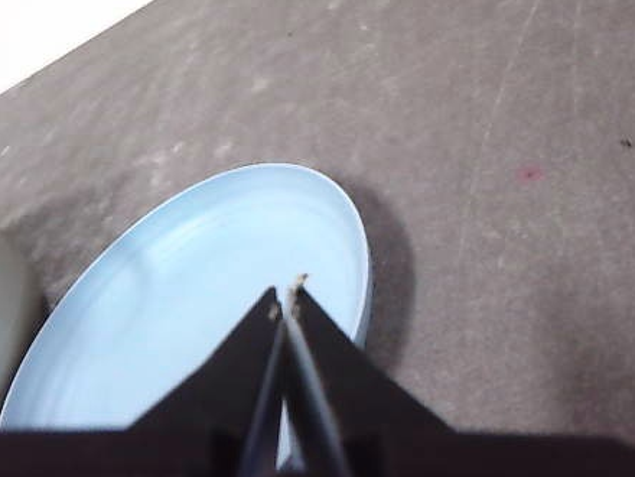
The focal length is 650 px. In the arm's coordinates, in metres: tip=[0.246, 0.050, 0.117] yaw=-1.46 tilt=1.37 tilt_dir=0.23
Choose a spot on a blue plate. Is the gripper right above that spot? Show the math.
Blue plate: pixel (175, 297)
Going straight down, the gripper lands: below the image
Error right in the image ≈ -0.126 m
Error up in the image ≈ 0.153 m
Image right, in the arm's axes = (cos(yaw), sin(yaw)) = (cos(-1.46), sin(-1.46)) = (0.111, -0.994)
Image up, in the arm's axes = (-sin(yaw), cos(yaw)) = (0.994, 0.111)
Move = error right × image right + error up × image up = -0.126 × (0.111, -0.994) + 0.153 × (0.994, 0.111) = (0.138, 0.142) m
Goal = tip + move = (0.246, 0.050) + (0.138, 0.142) = (0.384, 0.192) m
Distance to move = √(0.138² + 0.142²) = 0.198 m
Lined up (within 0.02 m)? 0.198 ≥ 0.02, so no
